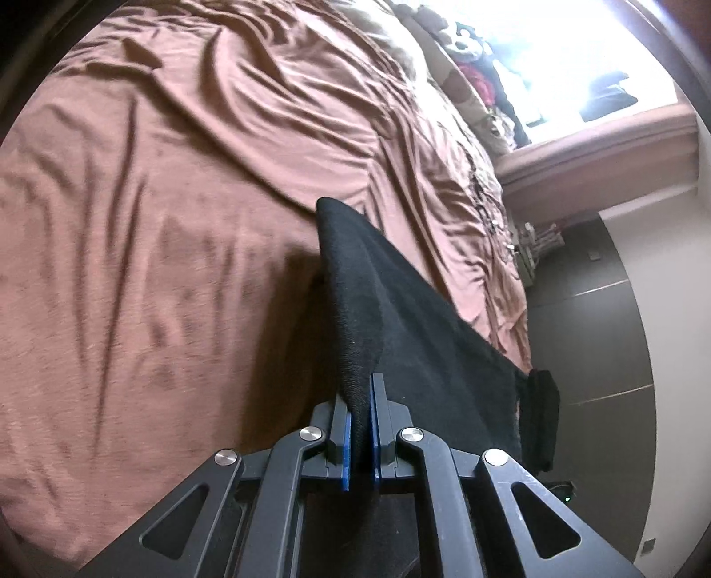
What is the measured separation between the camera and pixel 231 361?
155 mm

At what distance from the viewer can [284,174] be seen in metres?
0.220

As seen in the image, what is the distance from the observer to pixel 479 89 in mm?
1057

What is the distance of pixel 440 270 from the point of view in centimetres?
39.1

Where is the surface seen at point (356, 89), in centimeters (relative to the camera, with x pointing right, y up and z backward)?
(0.0, 37.2, -35.3)

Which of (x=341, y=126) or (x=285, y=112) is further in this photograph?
(x=341, y=126)

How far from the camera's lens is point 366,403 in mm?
107

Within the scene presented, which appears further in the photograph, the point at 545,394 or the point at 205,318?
the point at 545,394

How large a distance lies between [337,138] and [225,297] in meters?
0.253

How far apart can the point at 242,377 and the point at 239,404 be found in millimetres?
17

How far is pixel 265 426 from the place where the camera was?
6.28 inches

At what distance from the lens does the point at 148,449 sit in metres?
0.101

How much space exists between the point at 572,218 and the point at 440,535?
215.0 cm

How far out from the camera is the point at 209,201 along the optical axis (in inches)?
6.49

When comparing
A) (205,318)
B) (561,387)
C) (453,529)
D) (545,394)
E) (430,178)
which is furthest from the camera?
(561,387)

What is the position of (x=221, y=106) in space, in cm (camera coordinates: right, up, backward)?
(-12.7, 19.1, -18.1)

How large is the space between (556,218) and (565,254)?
0.863ft
